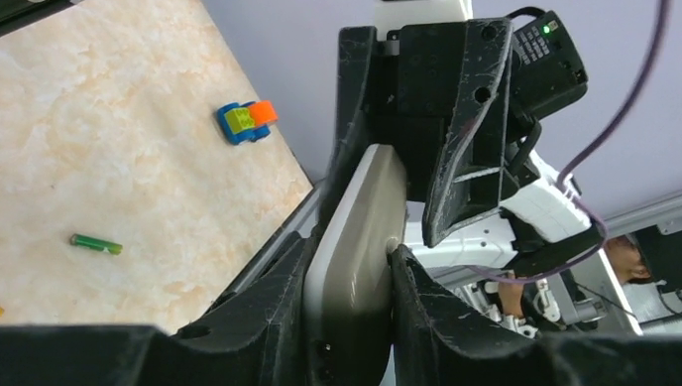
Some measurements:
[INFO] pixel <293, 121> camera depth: 82.8 centimetres.
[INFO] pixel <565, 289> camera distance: 88.8 centimetres.
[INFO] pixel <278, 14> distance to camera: 75.4 centimetres.
